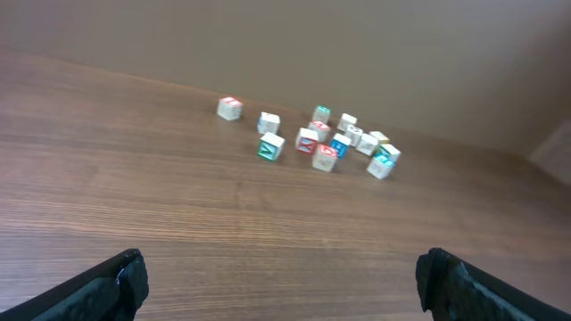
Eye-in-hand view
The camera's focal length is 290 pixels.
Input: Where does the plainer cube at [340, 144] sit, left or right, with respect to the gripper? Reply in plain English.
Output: To grasp the plainer cube at [340, 144], the jaws have to slide right.
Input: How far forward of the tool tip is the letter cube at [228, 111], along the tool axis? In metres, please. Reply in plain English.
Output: Only counting the approach direction, the letter cube at [228, 111] is forward of the fingertip plane by 0.425 metres.
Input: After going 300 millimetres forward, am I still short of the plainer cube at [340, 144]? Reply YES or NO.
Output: YES
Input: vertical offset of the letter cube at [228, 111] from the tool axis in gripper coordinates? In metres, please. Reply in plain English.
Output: The up/down move of the end effector in its own frame that lines it up with the letter cube at [228, 111] is 0.072 metres down.
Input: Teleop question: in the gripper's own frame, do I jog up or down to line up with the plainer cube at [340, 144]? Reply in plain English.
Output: In the end effector's frame, the vertical direction toward the plainer cube at [340, 144] is down.
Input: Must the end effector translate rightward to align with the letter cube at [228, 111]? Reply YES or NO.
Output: NO
